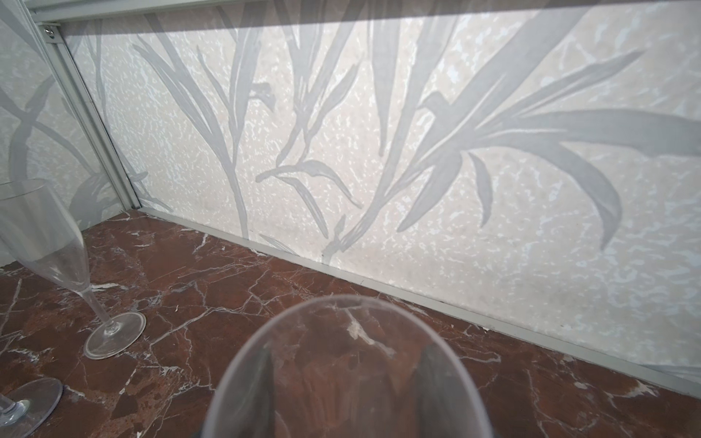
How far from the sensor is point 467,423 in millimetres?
62

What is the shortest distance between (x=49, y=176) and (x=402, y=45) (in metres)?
0.773

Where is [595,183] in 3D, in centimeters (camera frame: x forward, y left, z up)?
(26.5, -27.4, 3.8)

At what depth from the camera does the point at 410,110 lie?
30.9 cm

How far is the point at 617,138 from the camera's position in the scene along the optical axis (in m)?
0.243

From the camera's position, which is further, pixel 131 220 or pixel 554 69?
pixel 131 220

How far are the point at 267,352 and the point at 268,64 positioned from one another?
366 mm

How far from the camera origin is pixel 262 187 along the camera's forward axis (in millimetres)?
476

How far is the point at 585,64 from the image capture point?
229 mm

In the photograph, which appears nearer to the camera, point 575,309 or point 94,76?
point 575,309

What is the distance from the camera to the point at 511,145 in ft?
0.923

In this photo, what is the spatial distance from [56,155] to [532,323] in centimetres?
98.0

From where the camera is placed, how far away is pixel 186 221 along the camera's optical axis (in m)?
0.607

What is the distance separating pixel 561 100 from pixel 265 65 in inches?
14.36

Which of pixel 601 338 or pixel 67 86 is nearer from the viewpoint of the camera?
pixel 601 338

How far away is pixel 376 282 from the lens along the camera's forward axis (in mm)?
436

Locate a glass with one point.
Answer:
(343, 329)

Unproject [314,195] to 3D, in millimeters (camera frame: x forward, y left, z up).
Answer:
(433, 48, 42)
